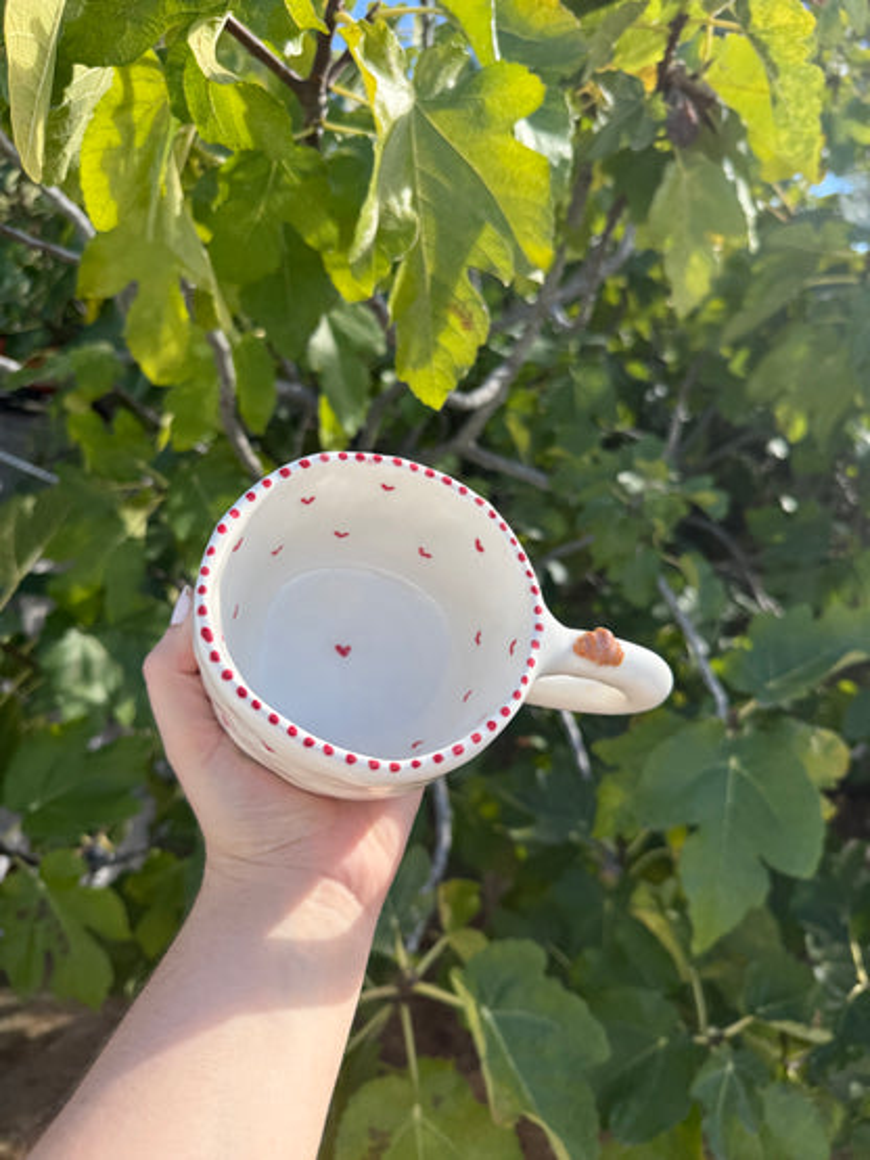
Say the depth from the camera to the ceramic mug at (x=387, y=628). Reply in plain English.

The ceramic mug at (x=387, y=628) has a depth from the camera of 42.2 centimetres.

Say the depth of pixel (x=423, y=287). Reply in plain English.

Pixel (x=423, y=287) has a depth from the camera of 37.3 centimetres.

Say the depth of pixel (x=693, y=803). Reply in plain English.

Pixel (x=693, y=803) has a depth from the camera of 50.3 centimetres.

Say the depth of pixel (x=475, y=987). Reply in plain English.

Pixel (x=475, y=987) has a depth from the camera of 51.3 centimetres.

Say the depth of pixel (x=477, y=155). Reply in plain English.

Pixel (x=477, y=155) has a depth from the camera of 36.6 centimetres.

